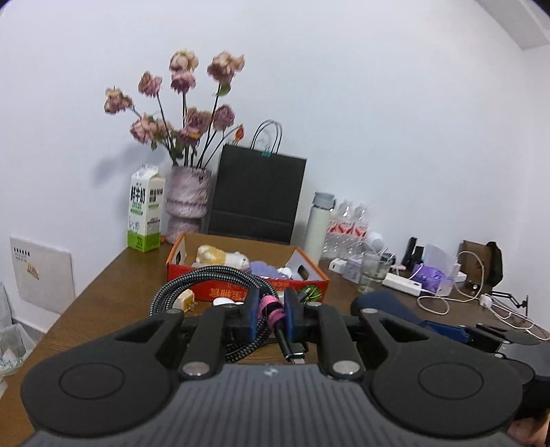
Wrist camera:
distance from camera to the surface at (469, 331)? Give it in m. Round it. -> 0.18 m
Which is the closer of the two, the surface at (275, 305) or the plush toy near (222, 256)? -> the surface at (275, 305)
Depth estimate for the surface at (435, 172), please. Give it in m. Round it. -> 0.95 m
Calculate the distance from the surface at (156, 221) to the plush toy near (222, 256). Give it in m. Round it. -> 0.23 m
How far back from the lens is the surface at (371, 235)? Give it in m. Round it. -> 0.92 m
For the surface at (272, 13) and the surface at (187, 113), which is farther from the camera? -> the surface at (272, 13)
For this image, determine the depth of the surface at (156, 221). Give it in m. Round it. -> 0.67 m
